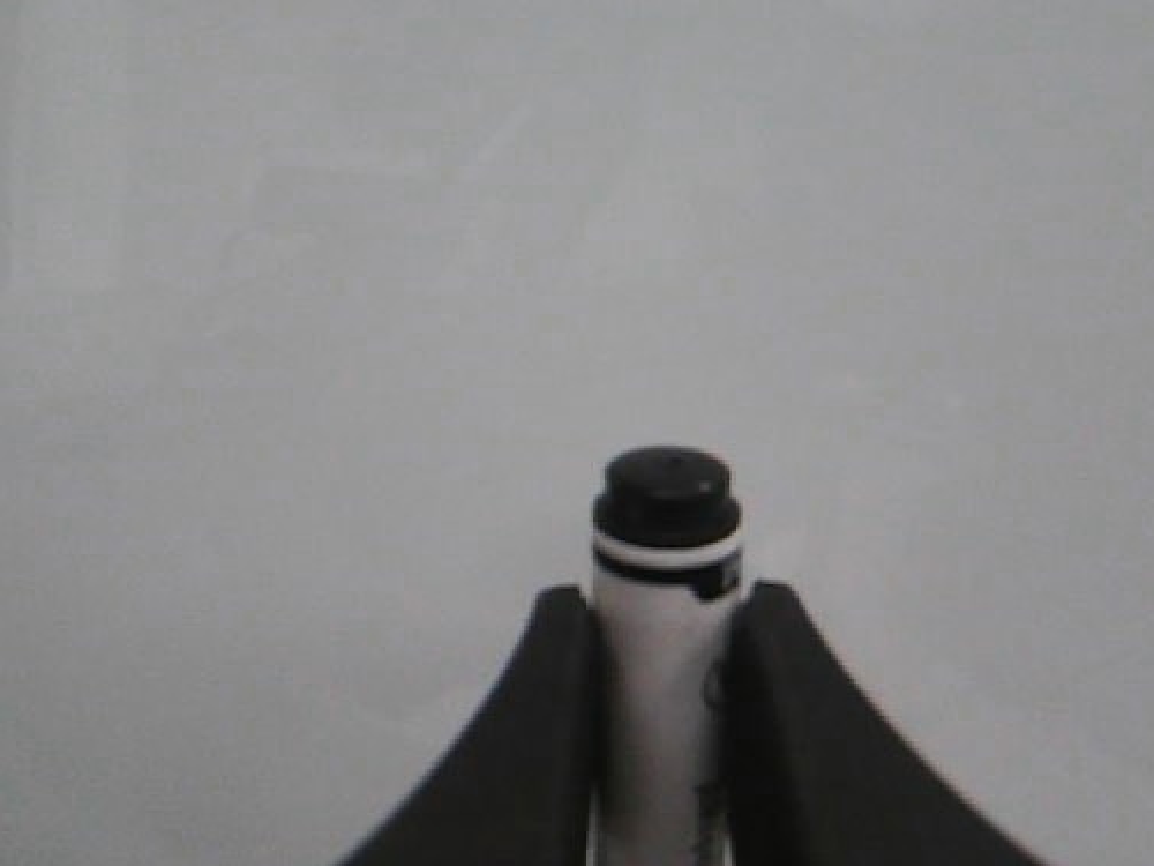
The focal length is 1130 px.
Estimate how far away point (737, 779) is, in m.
0.104
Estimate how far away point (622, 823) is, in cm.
11.8
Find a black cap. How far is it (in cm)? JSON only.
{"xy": [665, 497], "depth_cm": 10.9}
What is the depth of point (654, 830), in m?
0.117
